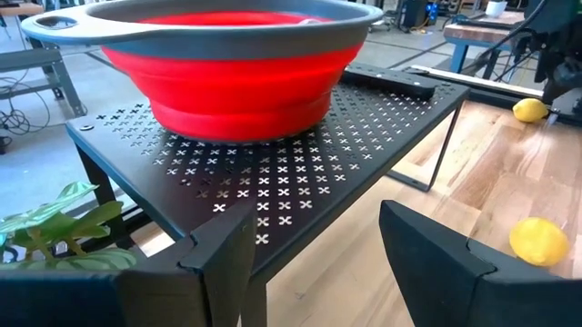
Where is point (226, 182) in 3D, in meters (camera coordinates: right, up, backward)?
(-0.040, -0.010, -0.180)

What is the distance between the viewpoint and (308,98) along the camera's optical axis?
0.645 ft

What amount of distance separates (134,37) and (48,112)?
3166 mm

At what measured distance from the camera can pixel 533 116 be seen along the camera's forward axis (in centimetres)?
54.6

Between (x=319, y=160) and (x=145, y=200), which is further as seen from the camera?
(x=319, y=160)

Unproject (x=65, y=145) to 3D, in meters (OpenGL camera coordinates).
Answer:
(-1.604, 0.142, -2.060)

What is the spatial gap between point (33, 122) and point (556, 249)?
315.9 cm

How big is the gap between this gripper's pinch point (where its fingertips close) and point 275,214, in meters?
0.050

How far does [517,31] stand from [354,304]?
1.583 feet

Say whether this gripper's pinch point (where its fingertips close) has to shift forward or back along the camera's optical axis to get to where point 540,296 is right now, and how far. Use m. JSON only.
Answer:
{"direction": "back", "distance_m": 0.064}

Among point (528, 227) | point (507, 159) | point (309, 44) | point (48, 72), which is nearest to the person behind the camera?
point (309, 44)

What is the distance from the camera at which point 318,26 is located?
0.151 metres

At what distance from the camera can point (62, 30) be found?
0.433 ft

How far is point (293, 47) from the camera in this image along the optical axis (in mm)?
152

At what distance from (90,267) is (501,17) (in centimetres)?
193.3

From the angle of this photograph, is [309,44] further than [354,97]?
No

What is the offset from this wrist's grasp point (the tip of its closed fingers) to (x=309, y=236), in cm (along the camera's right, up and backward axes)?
(-0.2, -1.7, -4.1)

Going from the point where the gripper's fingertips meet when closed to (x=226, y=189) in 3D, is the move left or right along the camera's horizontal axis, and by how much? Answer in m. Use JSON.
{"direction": "left", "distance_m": 0.049}

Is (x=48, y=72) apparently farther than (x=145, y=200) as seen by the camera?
Yes

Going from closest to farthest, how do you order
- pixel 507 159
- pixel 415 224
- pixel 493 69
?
pixel 415 224 → pixel 507 159 → pixel 493 69

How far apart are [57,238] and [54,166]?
2.171m

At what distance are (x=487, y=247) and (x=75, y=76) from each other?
4005mm

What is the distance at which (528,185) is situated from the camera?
1.301ft

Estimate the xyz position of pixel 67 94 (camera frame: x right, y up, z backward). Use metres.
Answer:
(-1.898, 0.599, -2.458)

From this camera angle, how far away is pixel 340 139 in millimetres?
224

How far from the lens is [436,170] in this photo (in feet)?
1.230

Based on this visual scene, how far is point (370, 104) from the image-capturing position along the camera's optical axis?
10.98 inches
